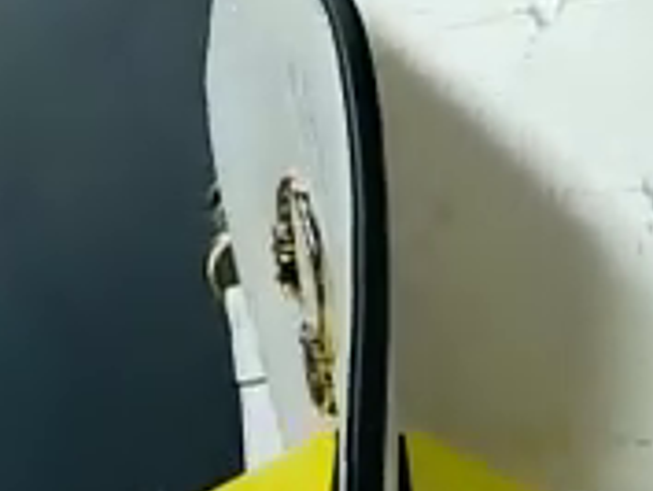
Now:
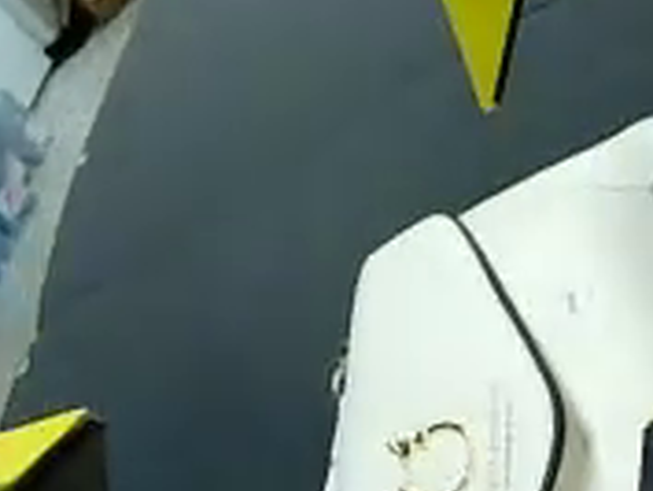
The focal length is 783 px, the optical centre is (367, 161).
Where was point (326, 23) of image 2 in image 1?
out of view
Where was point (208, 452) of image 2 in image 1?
[101, 421]
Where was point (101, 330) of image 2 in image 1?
out of view
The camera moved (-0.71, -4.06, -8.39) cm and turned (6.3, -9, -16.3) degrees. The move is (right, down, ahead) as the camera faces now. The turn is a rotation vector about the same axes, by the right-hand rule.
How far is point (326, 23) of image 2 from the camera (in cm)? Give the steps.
In image 1: out of view, so can't triangulate
Estimated depth ≈ 61.9 cm
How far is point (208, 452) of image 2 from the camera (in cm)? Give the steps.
In image 1: (101, 421)
Lens distortion: too large to triangulate
Estimated depth ≈ 35.2 cm
